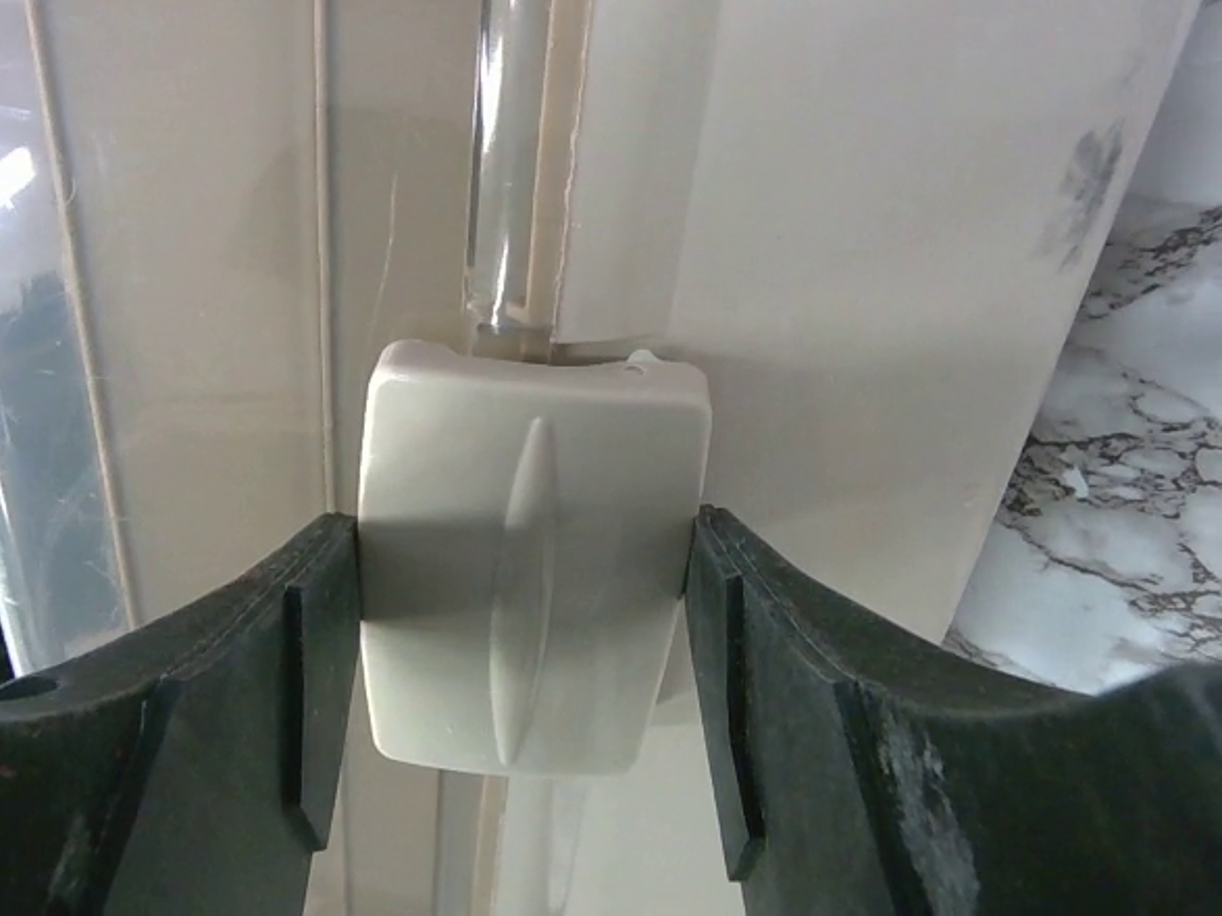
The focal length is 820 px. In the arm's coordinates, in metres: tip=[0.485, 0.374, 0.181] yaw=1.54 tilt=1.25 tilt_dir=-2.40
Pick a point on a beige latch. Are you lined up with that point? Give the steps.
Beige latch: pixel (525, 438)
Going straight down, the gripper lands at: (1078, 457)
Offset right in the image ≈ 0.017 m (measured in the arm's xy plane; from this camera angle, the point appears left of the landing spot)
Offset up in the image ≈ 0.019 m
Image right, in the arm's axes = (cos(yaw), sin(yaw)) = (cos(1.54), sin(1.54)) = (0.031, 1.000)
Image up, in the arm's axes = (-sin(yaw), cos(yaw)) = (-1.000, 0.031)
Move = offset right * image right + offset up * image up = 0.017 * (0.031, 1.000) + 0.019 * (-1.000, 0.031) = (-0.018, 0.018) m
Goal = tip + move = (0.485, 0.374) + (-0.018, 0.018) = (0.467, 0.392) m
Length of the move = sqrt((-0.018)^2 + 0.018^2) = 0.025 m
Lined up (within 0.02 m)? 0.025 >= 0.02, so no
